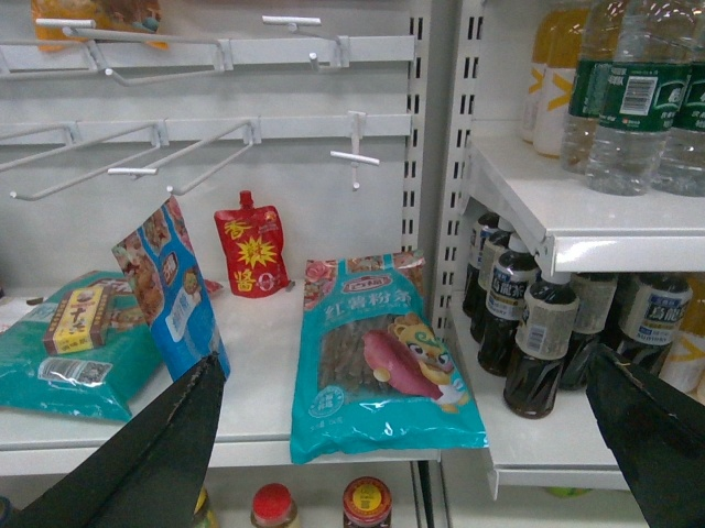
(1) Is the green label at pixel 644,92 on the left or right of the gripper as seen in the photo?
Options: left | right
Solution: right
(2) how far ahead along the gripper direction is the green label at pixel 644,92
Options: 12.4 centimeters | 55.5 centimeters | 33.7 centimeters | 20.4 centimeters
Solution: 33.7 centimeters
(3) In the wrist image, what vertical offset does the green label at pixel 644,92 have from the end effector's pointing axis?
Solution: 1.1 centimeters up.
